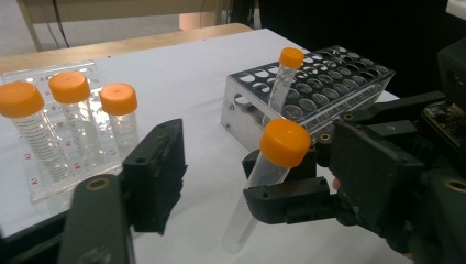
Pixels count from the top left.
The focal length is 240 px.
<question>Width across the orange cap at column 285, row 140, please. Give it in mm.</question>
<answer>The true width of the orange cap at column 285, row 140 is 19 millimeters.</answer>
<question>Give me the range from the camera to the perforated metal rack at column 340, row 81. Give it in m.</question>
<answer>In camera coordinates, the perforated metal rack at column 340, row 81 has a depth of 0.300 meters.</answer>
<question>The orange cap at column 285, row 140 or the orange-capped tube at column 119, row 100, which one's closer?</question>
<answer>Checking the orange-capped tube at column 119, row 100 against the orange cap at column 285, row 140, the one with less depth is the orange cap.</answer>
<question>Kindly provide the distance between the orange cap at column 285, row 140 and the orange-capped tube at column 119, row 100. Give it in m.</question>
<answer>Straight-line distance, the orange cap at column 285, row 140 to the orange-capped tube at column 119, row 100: 0.100 meters.</answer>
